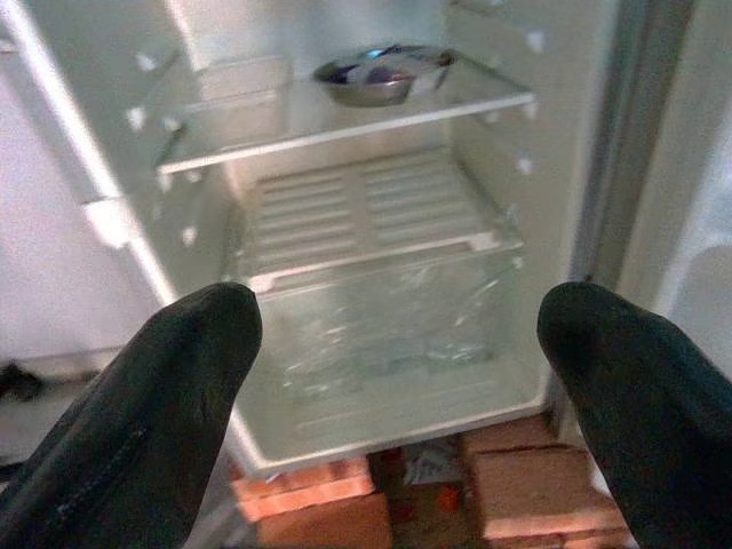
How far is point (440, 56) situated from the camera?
502mm

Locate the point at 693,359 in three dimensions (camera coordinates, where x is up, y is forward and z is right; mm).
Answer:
(-12, 66, 45)

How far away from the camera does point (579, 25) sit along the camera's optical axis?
15.04 inches

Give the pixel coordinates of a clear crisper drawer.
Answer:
[390,309]

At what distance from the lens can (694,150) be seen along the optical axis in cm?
27.4

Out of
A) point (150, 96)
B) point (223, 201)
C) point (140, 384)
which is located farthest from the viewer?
point (223, 201)

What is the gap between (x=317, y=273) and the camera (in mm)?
560

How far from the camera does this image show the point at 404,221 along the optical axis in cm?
59.7

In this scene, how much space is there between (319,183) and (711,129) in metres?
0.52

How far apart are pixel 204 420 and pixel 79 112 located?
0.34 m

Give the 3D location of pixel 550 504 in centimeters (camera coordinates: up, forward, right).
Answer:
(-30.2, 60.6, 23.2)

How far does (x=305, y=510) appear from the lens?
0.76m

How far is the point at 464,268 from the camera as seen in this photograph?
0.60 metres

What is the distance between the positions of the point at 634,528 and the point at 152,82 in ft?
1.73

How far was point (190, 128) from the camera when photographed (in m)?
0.49

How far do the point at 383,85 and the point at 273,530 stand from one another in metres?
0.68

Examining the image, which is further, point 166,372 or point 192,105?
point 192,105

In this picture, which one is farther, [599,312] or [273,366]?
[273,366]
